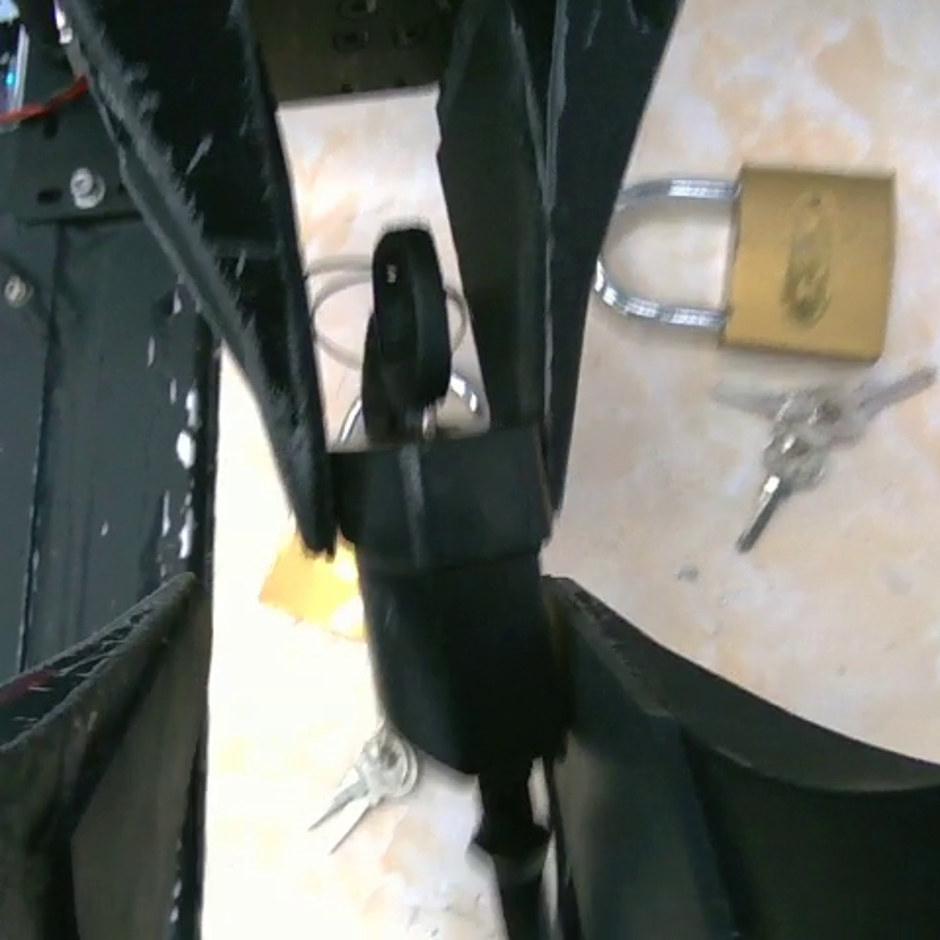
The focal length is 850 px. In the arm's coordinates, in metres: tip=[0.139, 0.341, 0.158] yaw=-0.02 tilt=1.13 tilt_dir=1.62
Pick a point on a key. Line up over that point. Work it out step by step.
Key: at (380, 778)
Spot straight below the gripper: (379, 592)
Gap right in the picture ≈ -0.021 m
Gap up in the picture ≈ -0.042 m
Picture right, in the arm's axes = (cos(yaw), sin(yaw)) = (cos(-0.02), sin(-0.02)) = (1.000, -0.020)
Picture up, in the arm's axes = (-sin(yaw), cos(yaw)) = (0.020, 1.000)
Move = gap right × picture right + gap up × picture up = -0.021 × (1.000, -0.020) + (-0.042) × (0.020, 1.000) = (-0.022, -0.042) m
Goal = tip + move = (0.139, 0.341) + (-0.022, -0.042) = (0.117, 0.299) m
Length of the move = √((-0.022)² + (-0.042)²) = 0.047 m
Lined up before the move (within 0.02 m)? 0.047 ≥ 0.02, so no
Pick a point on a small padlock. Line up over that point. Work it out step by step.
Small padlock: at (813, 253)
Spot straight below the gripper: (379, 592)
Gap right in the picture ≈ 0.127 m
Gap up in the picture ≈ 0.128 m
Picture right, in the arm's axes = (cos(yaw), sin(yaw)) = (cos(-0.02), sin(-0.02)) = (1.000, -0.020)
Picture up, in the arm's axes = (-sin(yaw), cos(yaw)) = (0.020, 1.000)
Move = gap right × picture right + gap up × picture up = 0.127 × (1.000, -0.020) + 0.128 × (0.020, 1.000) = (0.130, 0.125) m
Goal = tip + move = (0.139, 0.341) + (0.130, 0.125) = (0.269, 0.466) m
Length of the move = √(0.130² + 0.125²) = 0.180 m
Lined up before the move (within 0.02 m)? 0.180 ≥ 0.02, so no
